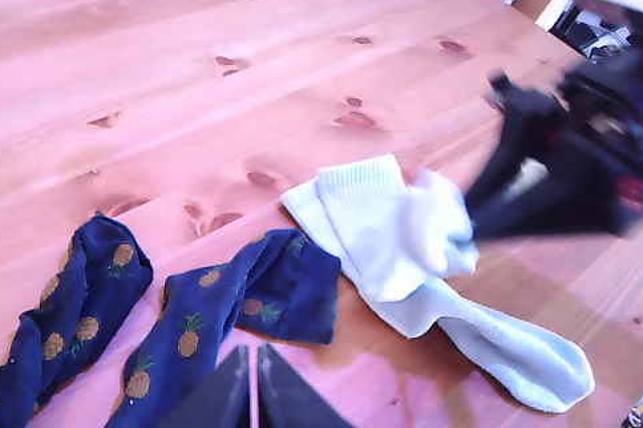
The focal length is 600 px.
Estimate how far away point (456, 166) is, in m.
0.54
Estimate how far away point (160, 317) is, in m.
0.37
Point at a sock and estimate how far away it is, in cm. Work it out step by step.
Position in the image: (541, 368)
Opposite edges: (340, 167), (547, 411)
Size in the image = √((547 − 340)² + (411 − 167)²) = 320 px
Physical size ≈ 21.9 cm
Depth = focal length × physical size / size in the image = 600 × 21.9 / 320 = 41.1 cm
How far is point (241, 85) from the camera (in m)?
0.55
